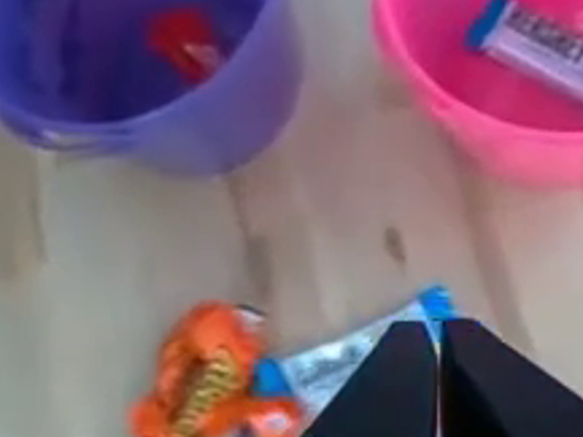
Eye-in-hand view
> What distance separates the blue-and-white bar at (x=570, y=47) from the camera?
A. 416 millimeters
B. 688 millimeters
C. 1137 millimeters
A. 416 millimeters
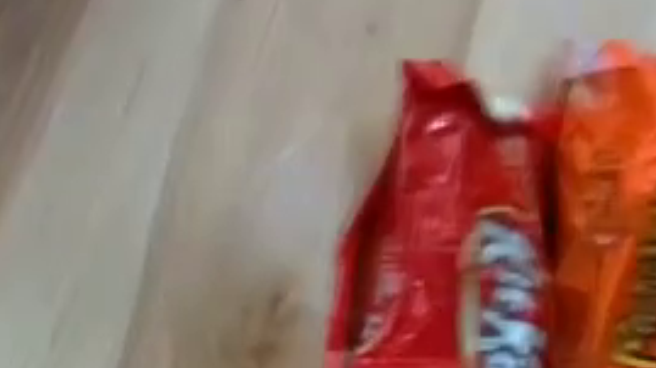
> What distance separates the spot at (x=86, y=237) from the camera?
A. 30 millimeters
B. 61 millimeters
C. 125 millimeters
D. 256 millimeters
C. 125 millimeters
